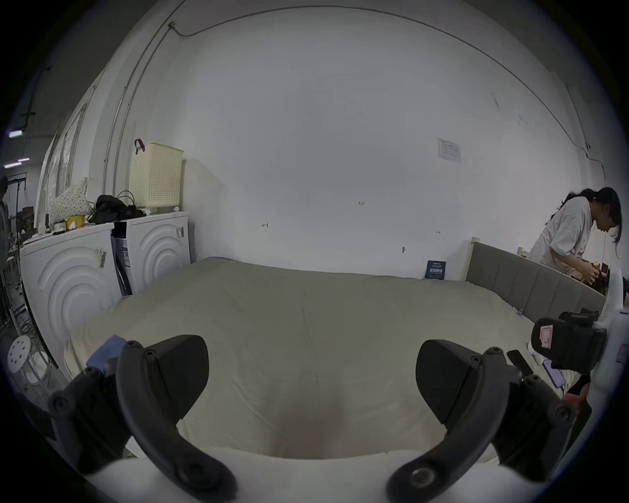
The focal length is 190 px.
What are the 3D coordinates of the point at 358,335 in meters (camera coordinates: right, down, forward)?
(0.145, 0.279, 0.572)

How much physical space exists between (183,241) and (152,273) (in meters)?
0.356

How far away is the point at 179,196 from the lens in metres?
1.177

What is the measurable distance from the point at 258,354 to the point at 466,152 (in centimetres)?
181.2

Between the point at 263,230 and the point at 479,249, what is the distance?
1578mm

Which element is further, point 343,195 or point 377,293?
point 343,195

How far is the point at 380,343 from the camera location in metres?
0.534

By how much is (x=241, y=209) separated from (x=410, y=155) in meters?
1.245

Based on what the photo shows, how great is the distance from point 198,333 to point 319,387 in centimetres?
40.2

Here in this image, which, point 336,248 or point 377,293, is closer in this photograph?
point 377,293

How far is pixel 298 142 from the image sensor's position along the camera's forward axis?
3.611 feet

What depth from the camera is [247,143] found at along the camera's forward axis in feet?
3.660

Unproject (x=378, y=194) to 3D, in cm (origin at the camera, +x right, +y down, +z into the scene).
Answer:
(42.2, -38.7, 114.9)

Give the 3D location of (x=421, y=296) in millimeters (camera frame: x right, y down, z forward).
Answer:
(573, 240, 885)

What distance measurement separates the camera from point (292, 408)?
0.300 metres

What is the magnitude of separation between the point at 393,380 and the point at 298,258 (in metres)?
0.994

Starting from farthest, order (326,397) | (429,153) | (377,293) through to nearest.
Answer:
(429,153) → (377,293) → (326,397)

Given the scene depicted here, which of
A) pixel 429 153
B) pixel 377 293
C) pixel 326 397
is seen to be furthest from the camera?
pixel 429 153

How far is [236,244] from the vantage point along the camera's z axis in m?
1.288

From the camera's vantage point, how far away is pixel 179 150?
3.378ft

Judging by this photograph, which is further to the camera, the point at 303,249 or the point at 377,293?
the point at 303,249

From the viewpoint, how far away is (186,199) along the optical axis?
4.045 ft

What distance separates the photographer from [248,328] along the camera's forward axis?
553 millimetres
